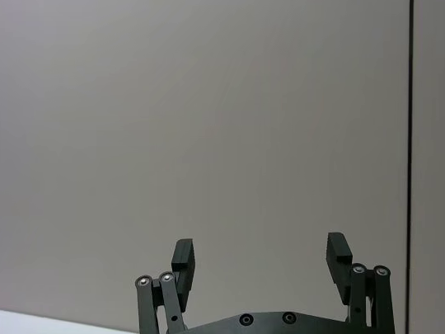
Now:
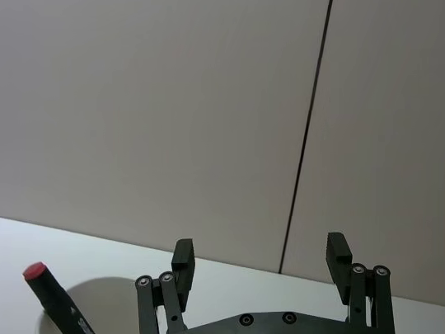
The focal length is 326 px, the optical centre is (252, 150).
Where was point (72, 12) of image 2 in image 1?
[137, 96]
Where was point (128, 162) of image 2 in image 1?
[201, 246]
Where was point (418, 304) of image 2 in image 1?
out of view
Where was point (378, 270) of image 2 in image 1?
on the gripper
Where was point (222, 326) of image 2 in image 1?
on the gripper
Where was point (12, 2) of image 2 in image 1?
[85, 97]
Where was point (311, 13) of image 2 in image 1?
[390, 48]
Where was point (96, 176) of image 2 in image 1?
[167, 266]
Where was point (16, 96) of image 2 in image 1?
[86, 188]
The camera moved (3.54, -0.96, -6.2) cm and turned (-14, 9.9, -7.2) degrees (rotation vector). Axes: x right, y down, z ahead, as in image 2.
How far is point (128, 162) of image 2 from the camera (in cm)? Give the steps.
In image 1: (201, 246)
Lens distortion: small
Corrected for the turn = (201, 246) rotated by (14, -9.9, 7.2) degrees = (137, 155)
Disparity in x = 137 - 128 = 9 px, too small to triangulate
Depth ≈ 48.6 cm
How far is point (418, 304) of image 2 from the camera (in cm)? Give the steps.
In image 1: out of view, so can't triangulate
Depth ≈ 48.7 cm
